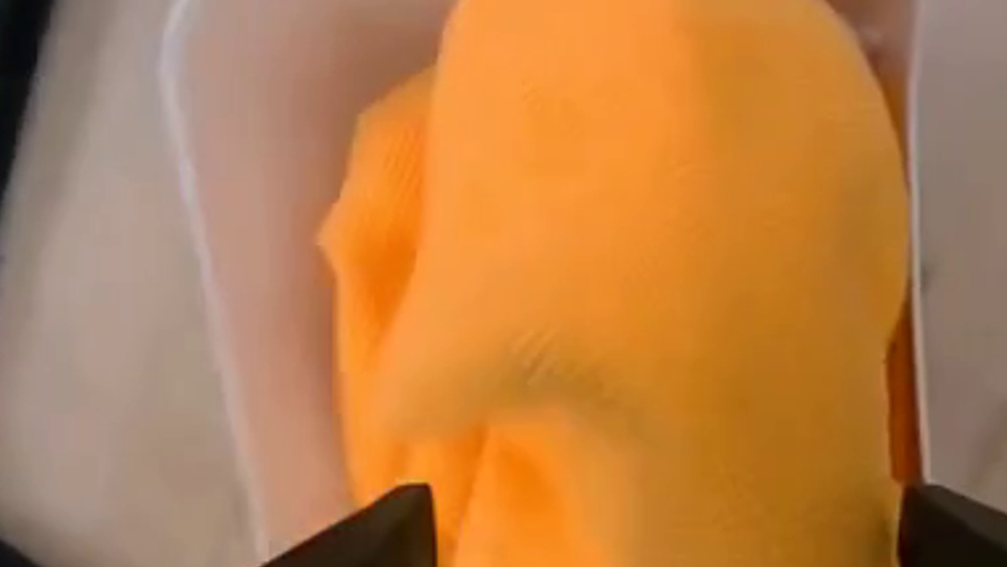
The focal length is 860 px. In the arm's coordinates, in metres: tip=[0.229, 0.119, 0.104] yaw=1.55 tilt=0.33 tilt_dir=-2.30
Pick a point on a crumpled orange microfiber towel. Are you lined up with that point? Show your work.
Crumpled orange microfiber towel: at (639, 330)
Where the gripper would land: (685, 513)
Error right in the picture ≈ -0.007 m
Error up in the picture ≈ 0.026 m
Picture right, in the arm's axes = (cos(yaw), sin(yaw)) = (cos(1.55), sin(1.55)) = (0.021, 1.000)
Picture up, in the arm's axes = (-sin(yaw), cos(yaw)) = (-1.000, 0.021)
Move = error right * picture right + error up * picture up = -0.007 * (0.021, 1.000) + 0.026 * (-1.000, 0.021) = (-0.026, -0.006) m
New position = tip + move = (0.229, 0.119) + (-0.026, -0.006) = (0.203, 0.113) m
Distance to move = sqrt((-0.026)^2 + (-0.006)^2) = 0.027 m
Lined up (within 0.02 m)? 0.027 >= 0.02, so no
